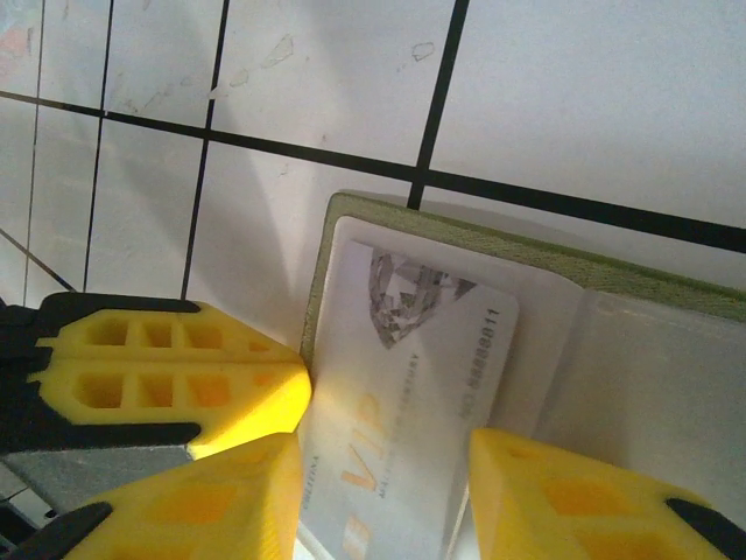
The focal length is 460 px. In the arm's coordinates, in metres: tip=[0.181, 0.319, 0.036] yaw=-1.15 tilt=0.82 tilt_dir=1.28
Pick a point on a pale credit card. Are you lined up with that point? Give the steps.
Pale credit card: pixel (413, 337)
Going straight down, the gripper lands at: (427, 435)
Error right in the image ≈ -0.003 m
Error up in the image ≈ 0.022 m
Image right, in the arm's axes = (cos(yaw), sin(yaw)) = (cos(-1.15), sin(-1.15)) = (0.408, -0.913)
Image up, in the arm's axes = (-sin(yaw), cos(yaw)) = (0.913, 0.408)
Move = error right · image right + error up · image up = -0.003 · (0.408, -0.913) + 0.022 · (0.913, 0.408) = (0.019, 0.012) m
Target = tip + move = (0.181, 0.319) + (0.019, 0.012) = (0.200, 0.331) m
Distance to move = √(0.019² + 0.012²) = 0.022 m
Lined up (within 0.02 m)? 0.022 ≥ 0.02, so no
